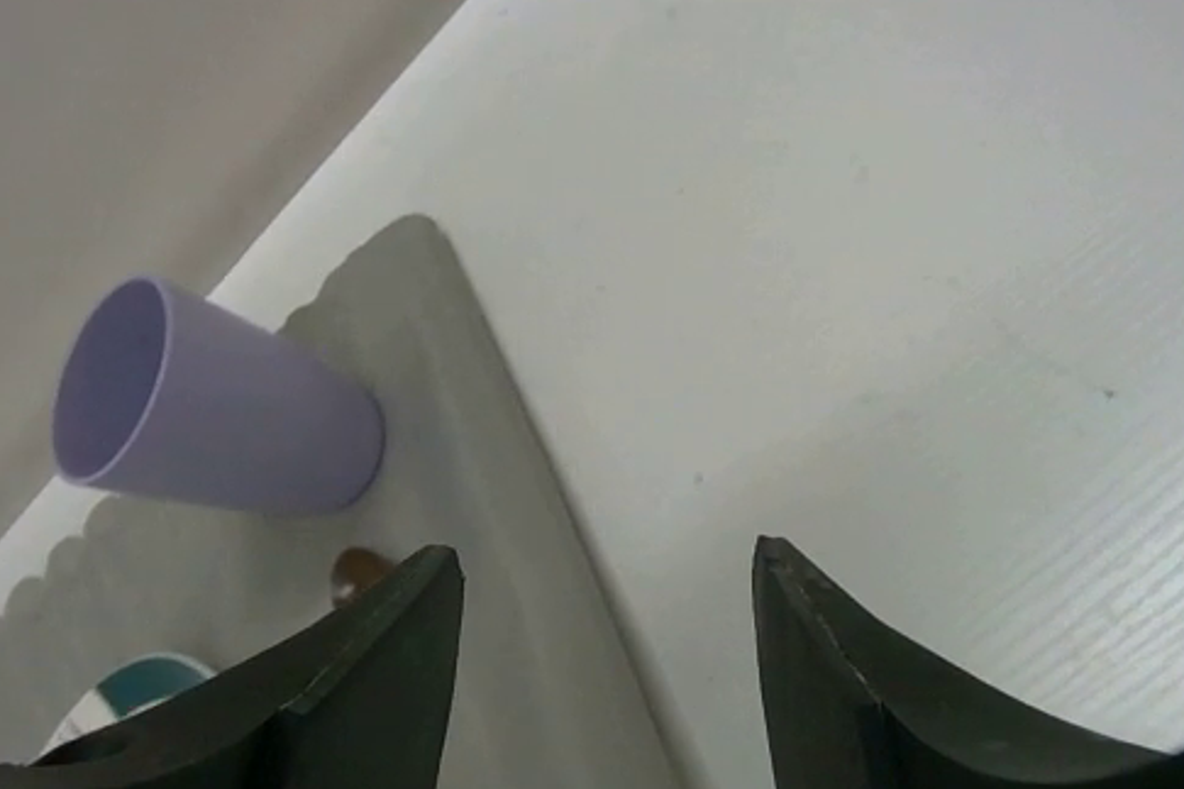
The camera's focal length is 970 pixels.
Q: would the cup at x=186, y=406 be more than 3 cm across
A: yes
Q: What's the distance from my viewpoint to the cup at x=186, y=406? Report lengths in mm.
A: About 316 mm.
